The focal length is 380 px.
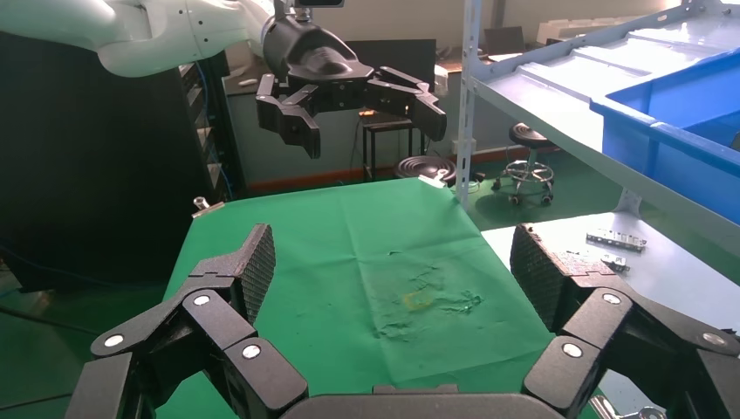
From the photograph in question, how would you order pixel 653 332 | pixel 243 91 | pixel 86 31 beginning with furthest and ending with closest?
pixel 243 91, pixel 86 31, pixel 653 332

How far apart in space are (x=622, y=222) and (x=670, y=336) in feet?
3.114

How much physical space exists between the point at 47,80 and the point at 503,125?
96.19 inches

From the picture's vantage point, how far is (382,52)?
2.072m

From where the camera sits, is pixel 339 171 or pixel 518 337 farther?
pixel 339 171

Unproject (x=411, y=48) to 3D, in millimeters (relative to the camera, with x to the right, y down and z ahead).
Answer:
(210, -890, 2045)

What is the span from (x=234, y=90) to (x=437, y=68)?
1.152 metres

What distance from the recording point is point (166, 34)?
0.486 m

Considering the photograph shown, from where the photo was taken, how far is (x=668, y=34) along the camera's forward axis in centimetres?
65.2

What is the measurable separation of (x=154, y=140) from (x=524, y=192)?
1.998m

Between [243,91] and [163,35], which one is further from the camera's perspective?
[243,91]

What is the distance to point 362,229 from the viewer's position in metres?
0.764

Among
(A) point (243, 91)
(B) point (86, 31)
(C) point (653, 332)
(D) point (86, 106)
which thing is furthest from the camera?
(A) point (243, 91)

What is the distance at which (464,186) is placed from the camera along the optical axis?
0.833m

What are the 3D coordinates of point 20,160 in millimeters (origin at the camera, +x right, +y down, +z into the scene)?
(-1382, -210, 1481)

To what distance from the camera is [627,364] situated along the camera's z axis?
96 mm

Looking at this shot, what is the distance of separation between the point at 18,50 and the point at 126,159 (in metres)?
0.468

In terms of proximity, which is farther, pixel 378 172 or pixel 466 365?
pixel 378 172

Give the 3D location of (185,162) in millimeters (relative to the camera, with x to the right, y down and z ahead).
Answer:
(-781, -212, 1583)

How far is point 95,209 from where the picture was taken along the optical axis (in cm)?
163.1

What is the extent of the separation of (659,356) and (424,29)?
264.9cm

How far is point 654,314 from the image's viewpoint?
9.4 cm

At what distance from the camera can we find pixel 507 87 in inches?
24.47
